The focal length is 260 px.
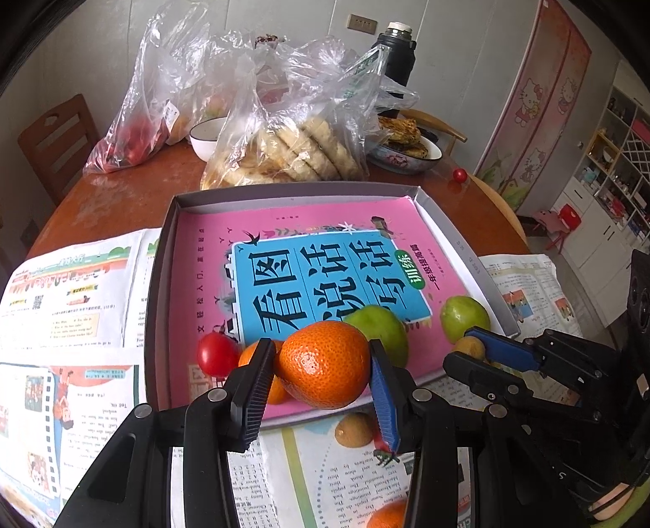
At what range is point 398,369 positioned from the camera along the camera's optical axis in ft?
0.305

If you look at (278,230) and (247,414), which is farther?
(278,230)

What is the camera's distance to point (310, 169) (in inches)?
10.94

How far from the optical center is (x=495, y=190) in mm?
1640

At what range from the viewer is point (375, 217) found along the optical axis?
30.1cm

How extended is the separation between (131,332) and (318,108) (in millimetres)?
311

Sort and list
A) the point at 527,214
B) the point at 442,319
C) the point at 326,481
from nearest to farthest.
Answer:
the point at 326,481 → the point at 442,319 → the point at 527,214

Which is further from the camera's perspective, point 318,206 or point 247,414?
point 318,206

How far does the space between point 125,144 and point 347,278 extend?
0.421 meters

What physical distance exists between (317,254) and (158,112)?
0.372 metres

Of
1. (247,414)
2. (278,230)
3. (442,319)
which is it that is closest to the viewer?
(247,414)

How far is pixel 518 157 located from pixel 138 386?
88.46 inches

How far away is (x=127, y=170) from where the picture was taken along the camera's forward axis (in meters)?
0.334

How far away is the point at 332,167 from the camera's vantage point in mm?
288

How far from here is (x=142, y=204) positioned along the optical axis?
0.914ft

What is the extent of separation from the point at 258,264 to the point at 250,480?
0.583 feet

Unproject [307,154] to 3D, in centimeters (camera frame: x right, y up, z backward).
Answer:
(-1.9, 12.1, -26.7)

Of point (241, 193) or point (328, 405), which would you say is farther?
point (241, 193)

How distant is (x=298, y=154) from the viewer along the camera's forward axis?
27.1 cm

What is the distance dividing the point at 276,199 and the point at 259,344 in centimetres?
20.3

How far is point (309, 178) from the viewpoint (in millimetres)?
281

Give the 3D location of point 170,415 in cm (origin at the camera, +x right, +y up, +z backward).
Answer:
(-5.2, -5.0, -6.4)

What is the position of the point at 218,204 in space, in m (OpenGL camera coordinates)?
(-0.115, 0.066, -0.258)
